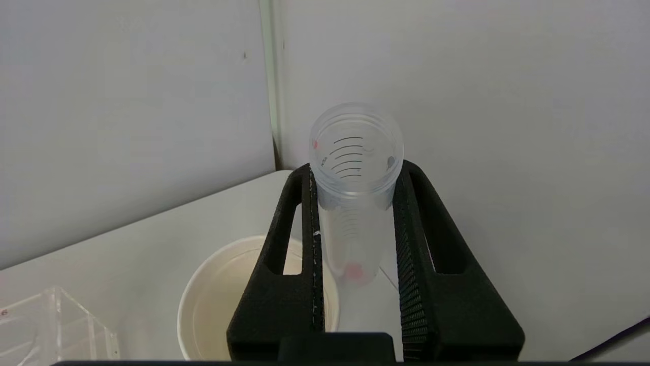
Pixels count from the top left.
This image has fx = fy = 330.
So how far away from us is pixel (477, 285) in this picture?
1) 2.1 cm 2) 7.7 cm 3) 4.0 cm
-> 2
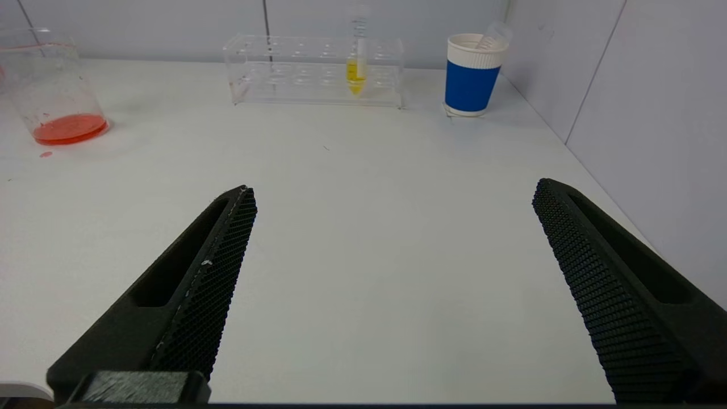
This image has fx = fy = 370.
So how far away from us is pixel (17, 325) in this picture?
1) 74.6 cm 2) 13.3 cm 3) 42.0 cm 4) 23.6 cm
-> 4
